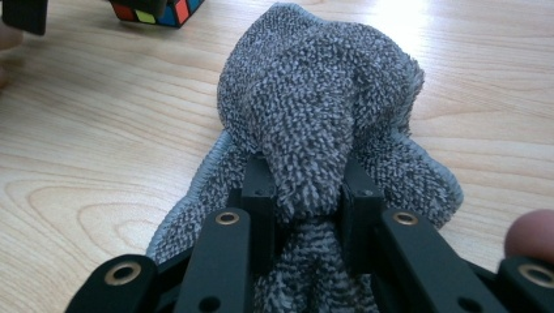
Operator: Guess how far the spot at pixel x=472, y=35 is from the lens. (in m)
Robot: approximately 0.207 m
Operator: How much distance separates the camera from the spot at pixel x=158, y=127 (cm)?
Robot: approximately 16.2 cm
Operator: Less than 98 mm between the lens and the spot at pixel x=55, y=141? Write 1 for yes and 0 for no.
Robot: 0
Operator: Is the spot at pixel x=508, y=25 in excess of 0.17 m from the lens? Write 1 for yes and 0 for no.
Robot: 1
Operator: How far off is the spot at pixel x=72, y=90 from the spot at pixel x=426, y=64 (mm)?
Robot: approximately 233 mm
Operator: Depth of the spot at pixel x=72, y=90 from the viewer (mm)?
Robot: approximately 182 mm
